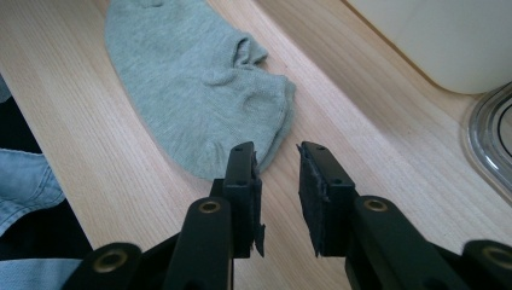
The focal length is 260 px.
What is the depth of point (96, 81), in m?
0.178
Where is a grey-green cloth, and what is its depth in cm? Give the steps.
Pixel: (211, 104)
Edges: (144, 120), (247, 34)
Apparent size = √((247 − 144)² + (120 − 34)²) = 134 px
True size ≈ 8.7 cm
Depth = focal length × true size / apparent size = 260 × 8.7 / 134 = 16.9 cm
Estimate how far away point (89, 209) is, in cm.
15.9
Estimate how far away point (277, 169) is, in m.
0.153
